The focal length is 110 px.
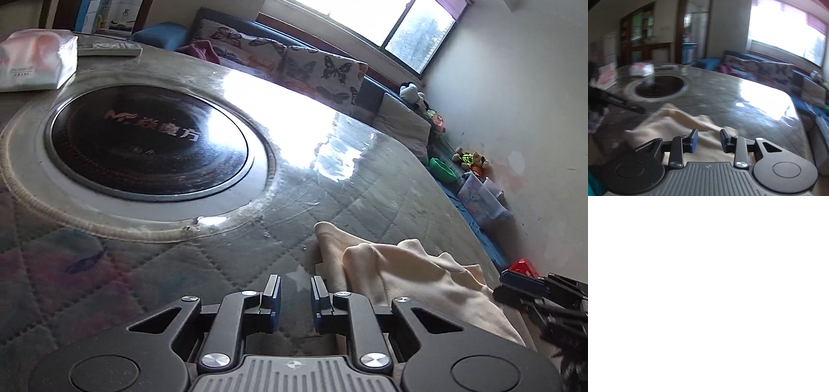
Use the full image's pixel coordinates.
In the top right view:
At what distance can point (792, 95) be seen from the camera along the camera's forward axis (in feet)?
4.54

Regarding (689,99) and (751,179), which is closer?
(751,179)

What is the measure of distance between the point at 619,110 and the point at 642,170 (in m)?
0.33

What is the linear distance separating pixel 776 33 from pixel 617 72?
2833 millimetres

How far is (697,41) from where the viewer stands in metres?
3.58

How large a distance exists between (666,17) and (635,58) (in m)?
1.83

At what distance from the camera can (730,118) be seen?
0.996ft

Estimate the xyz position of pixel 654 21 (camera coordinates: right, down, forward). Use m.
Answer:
(-1.372, -2.083, 1.953)

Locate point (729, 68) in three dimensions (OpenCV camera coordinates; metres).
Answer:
(0.289, -0.518, 1.520)

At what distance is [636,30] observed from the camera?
107.65 inches

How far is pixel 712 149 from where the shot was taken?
0.633 feet

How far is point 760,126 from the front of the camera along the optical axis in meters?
0.28

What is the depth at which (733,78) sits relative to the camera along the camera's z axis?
593mm

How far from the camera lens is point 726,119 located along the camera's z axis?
29.8 cm

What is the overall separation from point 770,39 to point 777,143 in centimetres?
260.3

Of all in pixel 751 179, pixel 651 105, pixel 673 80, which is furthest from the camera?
pixel 673 80

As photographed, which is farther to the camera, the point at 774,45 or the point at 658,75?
the point at 774,45
